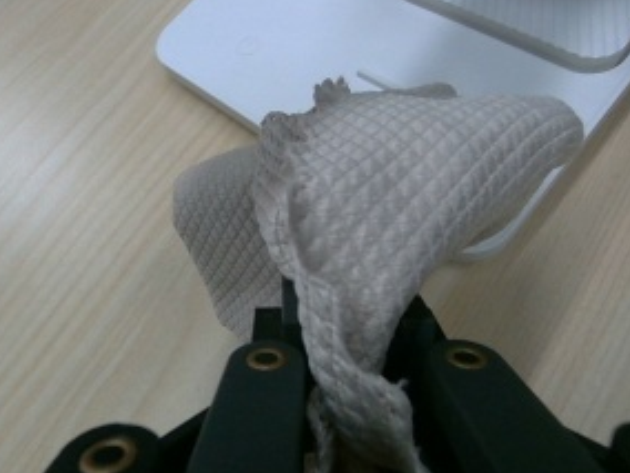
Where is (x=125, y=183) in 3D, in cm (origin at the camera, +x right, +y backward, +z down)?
(-8.0, -20.1, -2.2)

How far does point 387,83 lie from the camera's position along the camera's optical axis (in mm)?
179

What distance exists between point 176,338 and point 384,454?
0.114 metres

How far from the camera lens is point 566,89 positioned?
0.163m

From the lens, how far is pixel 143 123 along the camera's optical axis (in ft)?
0.700

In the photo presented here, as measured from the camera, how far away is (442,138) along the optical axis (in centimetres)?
9.0

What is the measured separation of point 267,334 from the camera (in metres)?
0.085

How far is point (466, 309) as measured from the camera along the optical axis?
0.508 feet

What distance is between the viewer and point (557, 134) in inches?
3.84

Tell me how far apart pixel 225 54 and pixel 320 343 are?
0.161 meters

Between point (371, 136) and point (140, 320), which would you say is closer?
point (371, 136)

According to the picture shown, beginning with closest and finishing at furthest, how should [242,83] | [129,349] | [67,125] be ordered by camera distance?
[129,349] < [242,83] < [67,125]

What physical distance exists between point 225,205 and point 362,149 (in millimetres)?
35

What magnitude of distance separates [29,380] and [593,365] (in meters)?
0.188

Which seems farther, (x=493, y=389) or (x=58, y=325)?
(x=58, y=325)

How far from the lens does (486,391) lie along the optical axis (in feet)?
0.214

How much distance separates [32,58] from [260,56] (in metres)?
0.136

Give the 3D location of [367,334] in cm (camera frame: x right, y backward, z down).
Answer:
(0.8, -7.8, 1.6)

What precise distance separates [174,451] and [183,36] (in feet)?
0.629

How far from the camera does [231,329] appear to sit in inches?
6.23

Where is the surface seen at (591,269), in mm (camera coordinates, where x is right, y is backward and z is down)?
(86, -153, 11)

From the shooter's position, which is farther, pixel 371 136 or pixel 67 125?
pixel 67 125

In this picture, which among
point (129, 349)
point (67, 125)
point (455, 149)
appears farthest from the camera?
point (67, 125)
